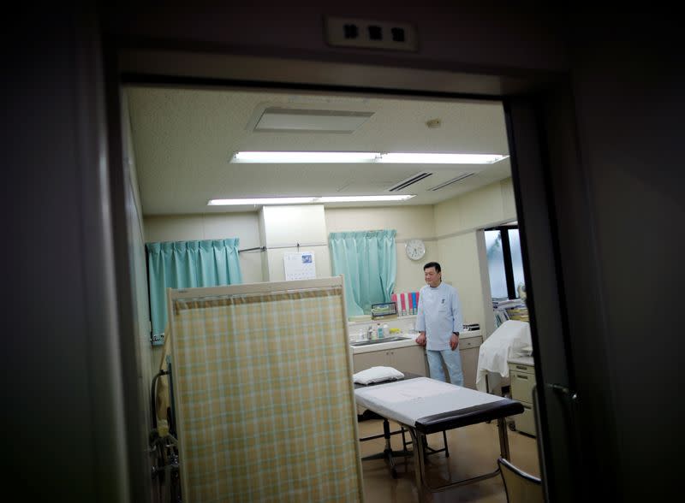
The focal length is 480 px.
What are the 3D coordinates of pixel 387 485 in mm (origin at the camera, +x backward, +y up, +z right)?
(-3635, -1769, 340)

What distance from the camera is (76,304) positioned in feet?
3.12

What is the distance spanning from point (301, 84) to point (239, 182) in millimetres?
2936

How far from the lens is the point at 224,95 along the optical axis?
242cm

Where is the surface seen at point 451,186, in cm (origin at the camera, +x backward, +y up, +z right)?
(-538, 73, 122)

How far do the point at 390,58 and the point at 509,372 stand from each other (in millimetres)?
3974

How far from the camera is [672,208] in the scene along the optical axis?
1550mm

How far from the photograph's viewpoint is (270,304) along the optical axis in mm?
2174

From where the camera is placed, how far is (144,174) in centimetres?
371

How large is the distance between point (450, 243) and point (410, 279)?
0.71 metres

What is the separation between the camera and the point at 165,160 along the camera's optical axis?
341cm

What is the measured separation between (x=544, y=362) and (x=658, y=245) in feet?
1.70

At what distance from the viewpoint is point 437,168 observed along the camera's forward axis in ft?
14.5

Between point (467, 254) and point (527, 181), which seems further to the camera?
point (467, 254)

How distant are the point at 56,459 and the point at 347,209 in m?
5.36

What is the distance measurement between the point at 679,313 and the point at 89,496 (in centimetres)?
169

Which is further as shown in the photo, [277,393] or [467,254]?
[467,254]

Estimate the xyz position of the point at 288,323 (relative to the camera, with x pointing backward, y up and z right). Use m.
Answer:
(-2.19, -0.33, -0.24)

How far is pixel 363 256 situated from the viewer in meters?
6.08

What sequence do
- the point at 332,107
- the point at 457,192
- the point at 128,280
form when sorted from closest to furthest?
1. the point at 128,280
2. the point at 332,107
3. the point at 457,192

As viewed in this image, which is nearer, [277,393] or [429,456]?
[277,393]

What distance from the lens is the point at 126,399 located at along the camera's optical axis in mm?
1060

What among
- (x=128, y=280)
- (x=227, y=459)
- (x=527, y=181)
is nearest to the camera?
(x=128, y=280)
